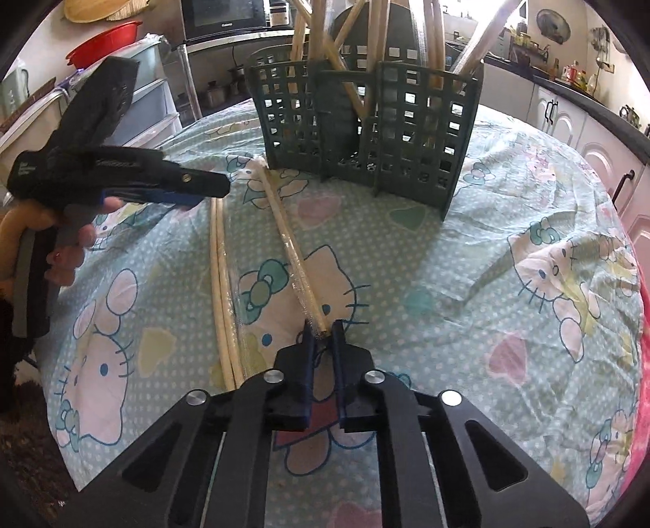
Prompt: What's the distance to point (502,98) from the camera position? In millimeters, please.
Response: That's 927 mm.

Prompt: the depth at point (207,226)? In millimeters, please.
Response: I'd estimate 182 mm.

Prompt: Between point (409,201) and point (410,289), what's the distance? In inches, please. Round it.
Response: I'd say 3 in.

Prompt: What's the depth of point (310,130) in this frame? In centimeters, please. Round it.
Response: Somewhere near 18 cm.

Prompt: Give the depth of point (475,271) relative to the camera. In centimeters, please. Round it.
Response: Depth: 14 cm.

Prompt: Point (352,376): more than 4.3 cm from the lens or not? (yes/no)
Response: yes

